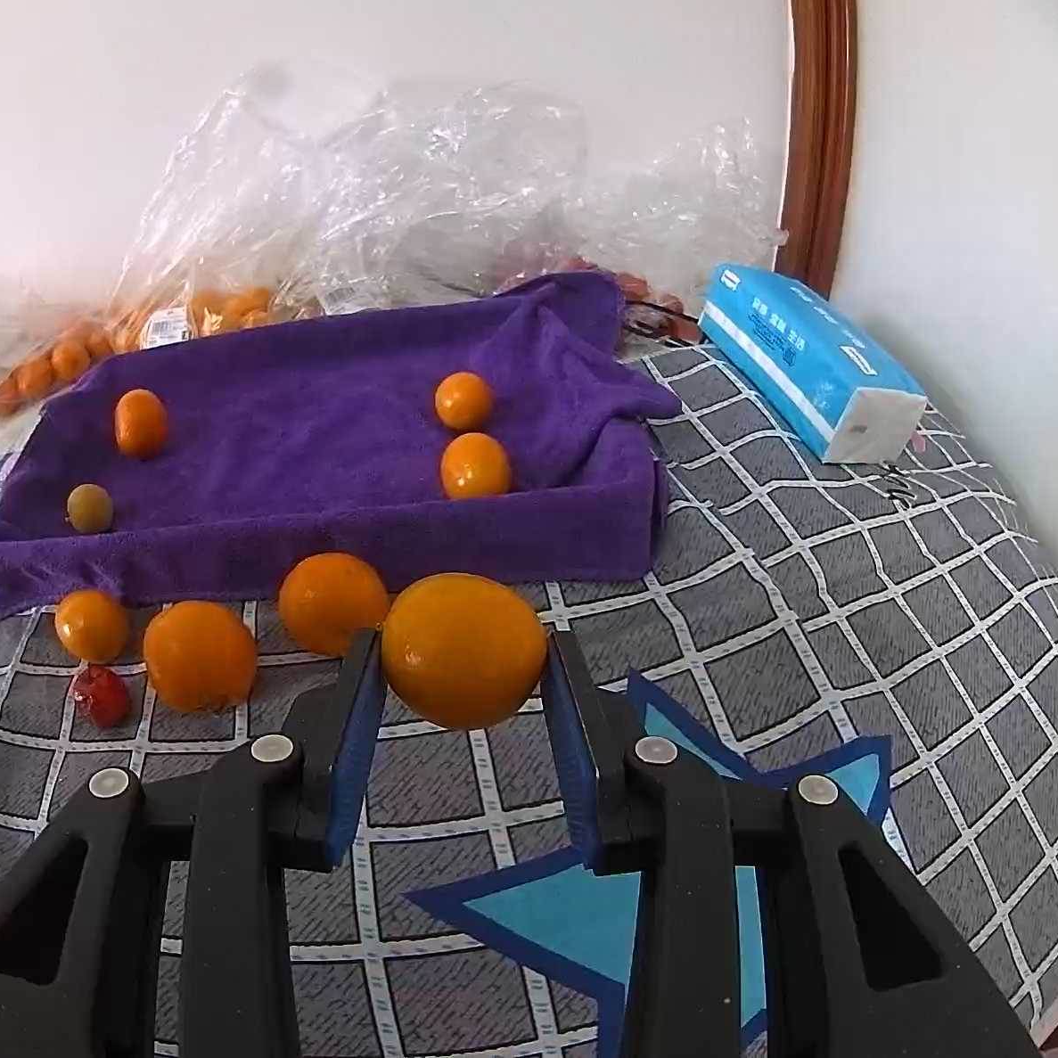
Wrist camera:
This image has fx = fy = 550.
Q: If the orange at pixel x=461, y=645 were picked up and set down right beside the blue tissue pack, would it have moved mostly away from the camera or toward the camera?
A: away from the camera
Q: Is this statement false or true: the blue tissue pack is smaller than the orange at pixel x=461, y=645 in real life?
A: false
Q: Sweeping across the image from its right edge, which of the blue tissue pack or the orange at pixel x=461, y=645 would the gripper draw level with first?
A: the blue tissue pack
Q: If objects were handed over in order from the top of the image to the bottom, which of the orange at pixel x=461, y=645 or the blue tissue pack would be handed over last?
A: the orange
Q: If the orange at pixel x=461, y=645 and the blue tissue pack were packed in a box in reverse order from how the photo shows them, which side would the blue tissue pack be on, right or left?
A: left
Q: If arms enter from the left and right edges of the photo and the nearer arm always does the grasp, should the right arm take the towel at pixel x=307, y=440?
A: no
